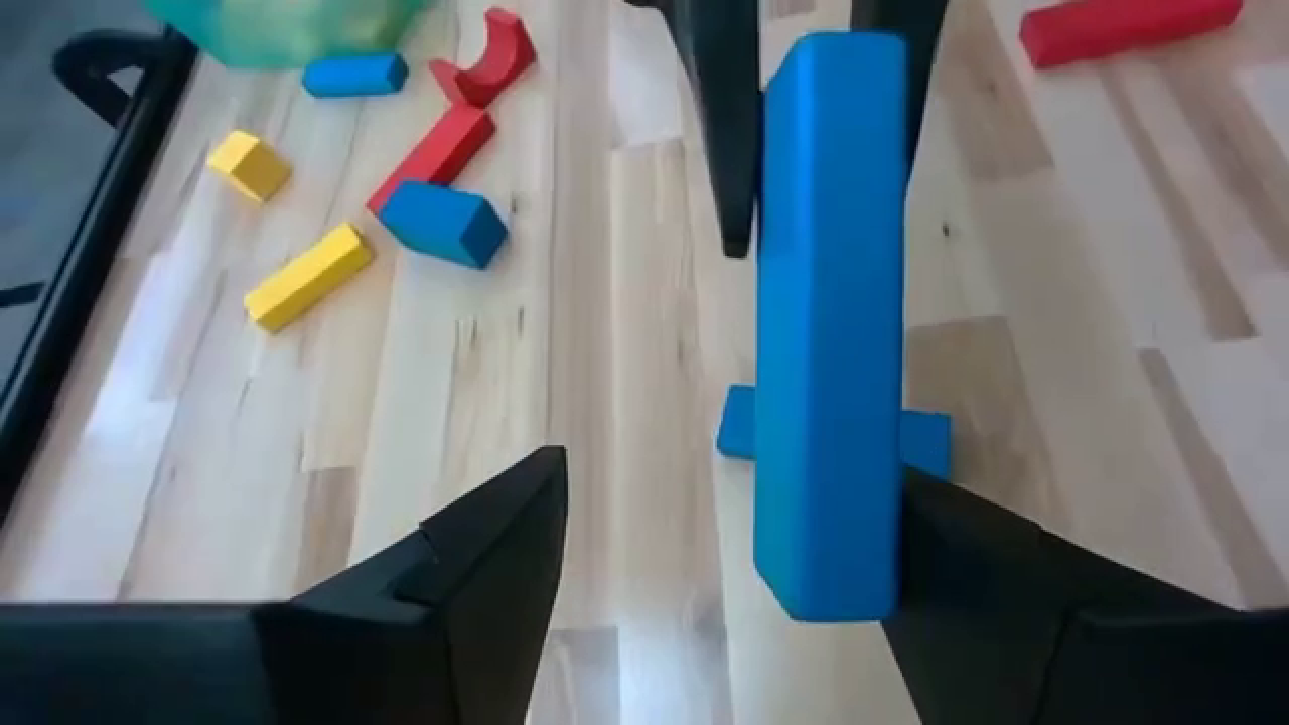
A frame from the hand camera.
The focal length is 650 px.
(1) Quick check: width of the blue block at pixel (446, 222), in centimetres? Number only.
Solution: 3.6
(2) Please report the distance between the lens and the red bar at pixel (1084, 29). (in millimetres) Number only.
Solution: 327
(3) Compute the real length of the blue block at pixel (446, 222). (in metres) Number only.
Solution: 0.066
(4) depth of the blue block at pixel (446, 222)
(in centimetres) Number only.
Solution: 34.8
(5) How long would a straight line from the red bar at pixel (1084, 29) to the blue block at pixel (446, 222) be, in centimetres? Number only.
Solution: 34.3
